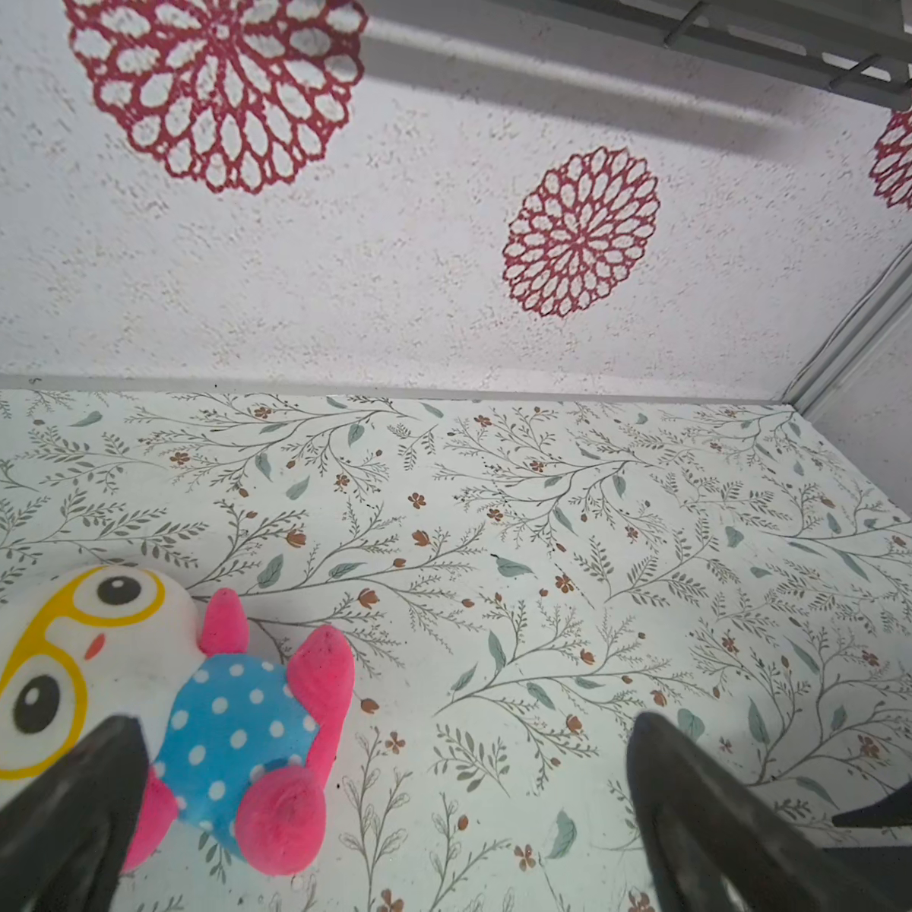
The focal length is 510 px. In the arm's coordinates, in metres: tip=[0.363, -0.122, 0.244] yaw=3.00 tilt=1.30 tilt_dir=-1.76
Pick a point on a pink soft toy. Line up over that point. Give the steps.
Pink soft toy: at (90, 650)
Going straight down, the gripper lands: below the picture
Error right in the picture ≈ -0.122 m
Error up in the picture ≈ 0.083 m
Picture right, in the arm's axes = (cos(yaw), sin(yaw)) = (cos(3.00), sin(3.00)) = (-0.990, 0.141)
Picture up, in the arm's axes = (-sin(yaw), cos(yaw)) = (-0.141, -0.990)
Move = error right * picture right + error up * picture up = -0.122 * (-0.990, 0.141) + 0.083 * (-0.141, -0.990) = (0.109, -0.099) m
New position = tip + move = (0.363, -0.122) + (0.109, -0.099) = (0.472, -0.221) m
Length of the move = sqrt(0.109^2 + (-0.099)^2) = 0.147 m
Lined up to begin with (within 0.02 m)? 0.147 >= 0.02, so no
